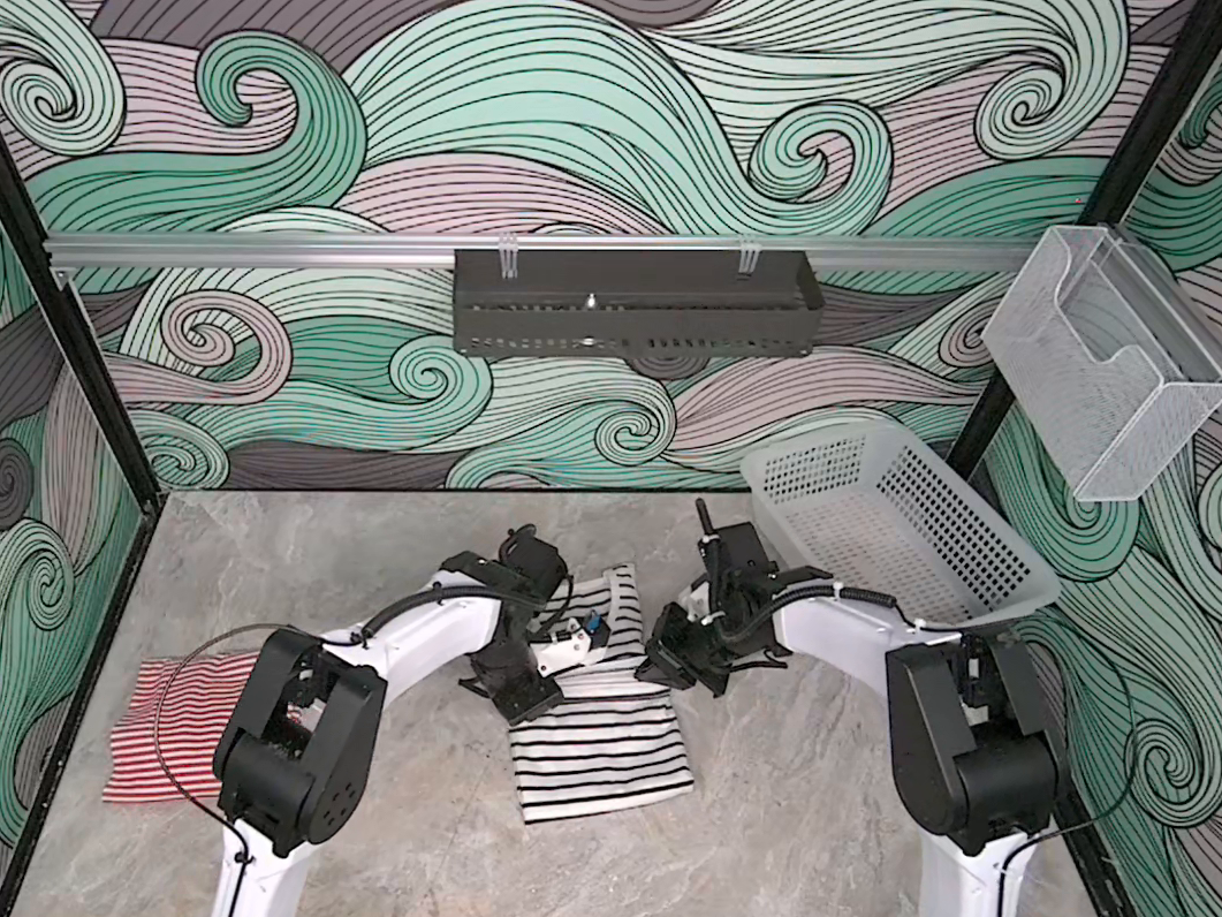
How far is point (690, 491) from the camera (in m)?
1.252
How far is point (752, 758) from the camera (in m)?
0.963
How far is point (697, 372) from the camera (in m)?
1.132
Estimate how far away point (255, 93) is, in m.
0.852
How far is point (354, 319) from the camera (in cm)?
107.6
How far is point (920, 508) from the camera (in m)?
1.156
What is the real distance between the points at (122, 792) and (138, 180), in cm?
67.9
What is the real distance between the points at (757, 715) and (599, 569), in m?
0.280
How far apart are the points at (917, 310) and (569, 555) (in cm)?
53.9
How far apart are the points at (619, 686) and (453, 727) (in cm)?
20.2
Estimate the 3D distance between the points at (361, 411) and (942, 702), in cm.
85.0
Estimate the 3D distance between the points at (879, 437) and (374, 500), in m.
0.726
